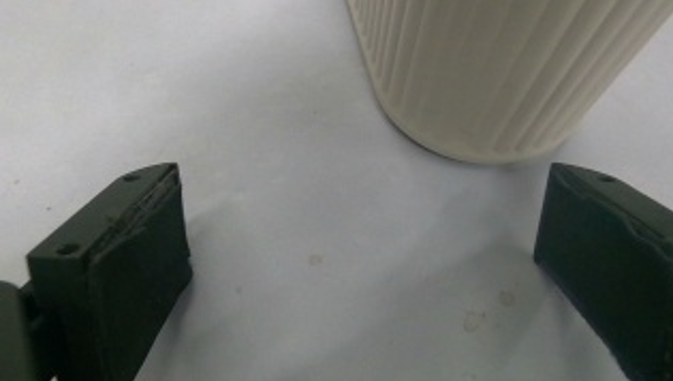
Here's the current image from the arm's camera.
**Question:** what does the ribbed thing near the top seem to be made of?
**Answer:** plastic or ceramic, hard to tell

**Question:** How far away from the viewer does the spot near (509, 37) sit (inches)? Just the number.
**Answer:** 3.3

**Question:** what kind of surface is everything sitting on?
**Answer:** it's a plain whitish surface with a few small stains and specks.

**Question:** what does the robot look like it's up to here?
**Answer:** maybe approaching something to grasp it

